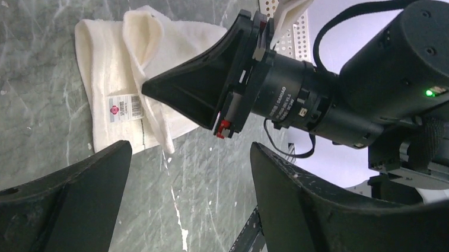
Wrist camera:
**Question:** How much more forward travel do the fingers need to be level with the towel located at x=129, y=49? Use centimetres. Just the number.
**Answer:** 13.7

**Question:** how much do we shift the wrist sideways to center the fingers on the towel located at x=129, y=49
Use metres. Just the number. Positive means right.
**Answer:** -0.068

